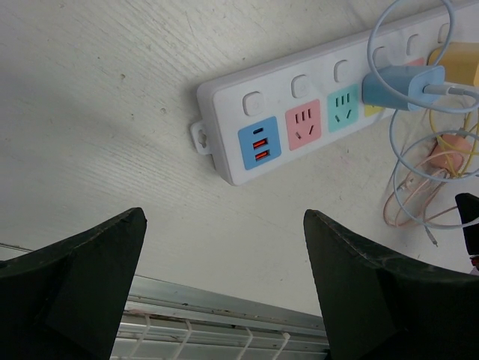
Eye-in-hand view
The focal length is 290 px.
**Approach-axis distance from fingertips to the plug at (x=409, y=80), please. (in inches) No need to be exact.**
I'd say 4 in.

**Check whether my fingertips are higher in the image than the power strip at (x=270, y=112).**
No.

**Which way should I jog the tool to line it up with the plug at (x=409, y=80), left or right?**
The answer is right.

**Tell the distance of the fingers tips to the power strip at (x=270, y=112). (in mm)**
Around 101 mm, I'd say.

